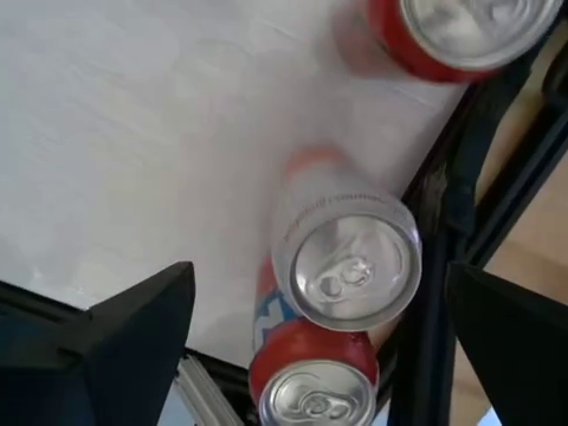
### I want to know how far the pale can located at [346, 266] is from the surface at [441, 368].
7.0 cm.

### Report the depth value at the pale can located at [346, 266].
16.2 cm.

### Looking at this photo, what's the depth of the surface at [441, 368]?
17.6 cm.

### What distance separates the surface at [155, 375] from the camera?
7.8 cm.

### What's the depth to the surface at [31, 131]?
25.4 cm.

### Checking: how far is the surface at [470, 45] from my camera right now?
13.6 cm.

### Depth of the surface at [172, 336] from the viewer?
8.5 cm.

